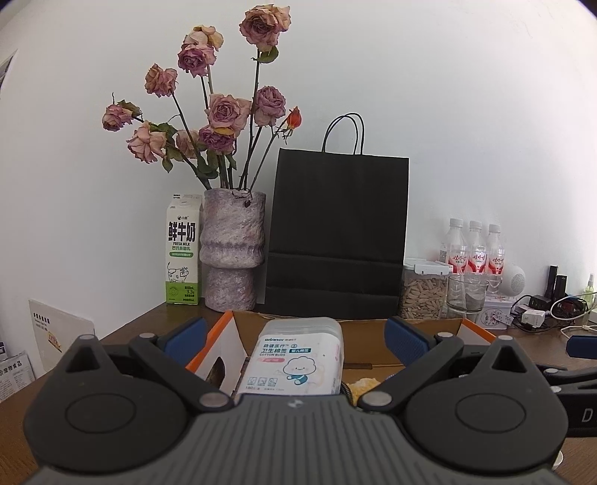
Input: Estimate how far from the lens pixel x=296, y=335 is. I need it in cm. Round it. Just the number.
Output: 20
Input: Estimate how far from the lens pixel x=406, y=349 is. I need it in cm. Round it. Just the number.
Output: 11
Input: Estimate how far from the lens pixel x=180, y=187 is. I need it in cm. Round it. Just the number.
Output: 62
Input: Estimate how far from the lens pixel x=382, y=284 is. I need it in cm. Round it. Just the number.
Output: 50
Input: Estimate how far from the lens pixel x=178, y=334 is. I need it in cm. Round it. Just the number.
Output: 11
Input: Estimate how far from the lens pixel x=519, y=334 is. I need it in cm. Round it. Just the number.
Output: 42
